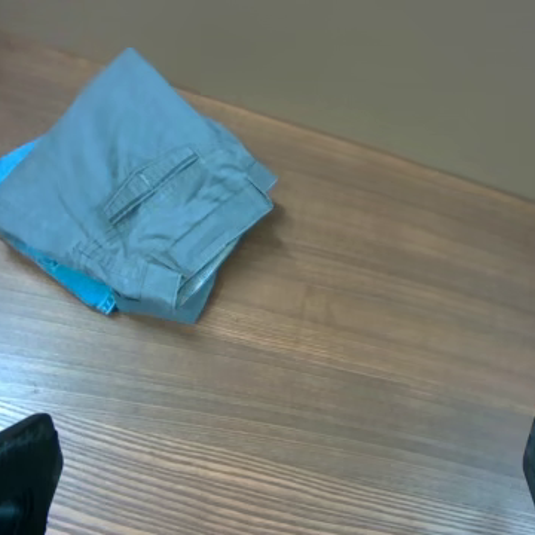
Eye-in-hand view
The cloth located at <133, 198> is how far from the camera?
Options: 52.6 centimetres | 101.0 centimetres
52.6 centimetres
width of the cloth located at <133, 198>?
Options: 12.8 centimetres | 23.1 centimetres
23.1 centimetres
